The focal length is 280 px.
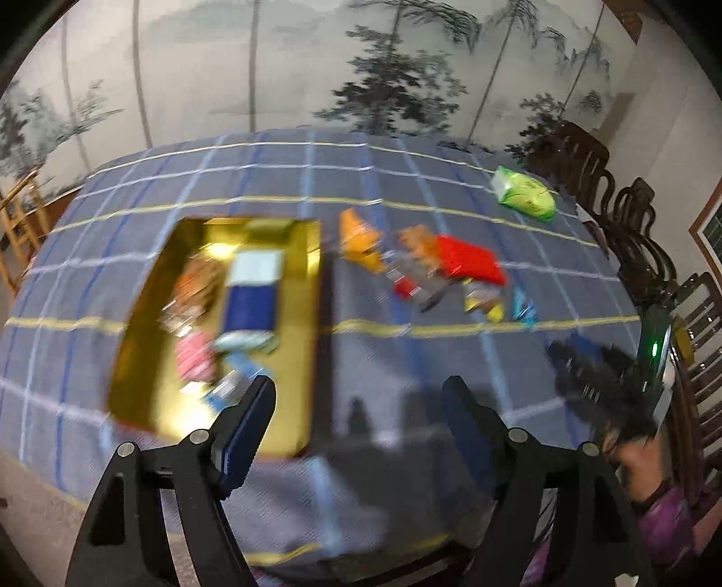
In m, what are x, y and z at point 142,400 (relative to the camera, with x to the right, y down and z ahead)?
(-0.209, 0.089, 0.198)

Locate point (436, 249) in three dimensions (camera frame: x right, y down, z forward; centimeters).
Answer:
(9.9, -7.6, 34.4)

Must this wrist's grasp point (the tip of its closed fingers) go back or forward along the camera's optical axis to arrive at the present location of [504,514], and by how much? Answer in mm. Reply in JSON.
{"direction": "back", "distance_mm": 85}

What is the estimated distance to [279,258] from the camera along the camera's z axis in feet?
0.971

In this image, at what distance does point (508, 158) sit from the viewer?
1.191m

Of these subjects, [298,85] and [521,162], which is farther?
[521,162]

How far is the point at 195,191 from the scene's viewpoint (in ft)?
1.233

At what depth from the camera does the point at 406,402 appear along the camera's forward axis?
248 mm

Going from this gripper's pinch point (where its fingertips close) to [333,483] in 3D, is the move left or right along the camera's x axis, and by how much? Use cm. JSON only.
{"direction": "left", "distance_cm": 2.1}

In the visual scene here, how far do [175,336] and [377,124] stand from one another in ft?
3.620

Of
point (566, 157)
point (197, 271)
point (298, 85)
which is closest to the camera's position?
point (197, 271)

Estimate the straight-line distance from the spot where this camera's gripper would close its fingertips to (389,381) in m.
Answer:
0.135

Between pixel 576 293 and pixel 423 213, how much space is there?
0.317 metres

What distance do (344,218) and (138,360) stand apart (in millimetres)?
284

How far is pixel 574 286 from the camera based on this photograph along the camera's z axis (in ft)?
1.319

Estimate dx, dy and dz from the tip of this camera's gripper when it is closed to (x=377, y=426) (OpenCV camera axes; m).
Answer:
(0.016, 0.070, 0.102)

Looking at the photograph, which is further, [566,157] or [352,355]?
[566,157]

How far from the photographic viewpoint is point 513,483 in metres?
0.054

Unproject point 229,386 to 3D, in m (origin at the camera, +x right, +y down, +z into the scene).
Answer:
(-0.110, 0.067, 0.212)

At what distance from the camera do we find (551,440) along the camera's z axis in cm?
24.1

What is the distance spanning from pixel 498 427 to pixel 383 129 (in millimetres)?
1209

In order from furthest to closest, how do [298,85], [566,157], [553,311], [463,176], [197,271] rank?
[566,157]
[298,85]
[463,176]
[553,311]
[197,271]

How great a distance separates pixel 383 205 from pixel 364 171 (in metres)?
0.106

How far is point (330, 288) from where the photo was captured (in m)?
0.307

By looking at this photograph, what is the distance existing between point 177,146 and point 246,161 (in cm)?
24.2

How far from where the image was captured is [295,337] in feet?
0.877
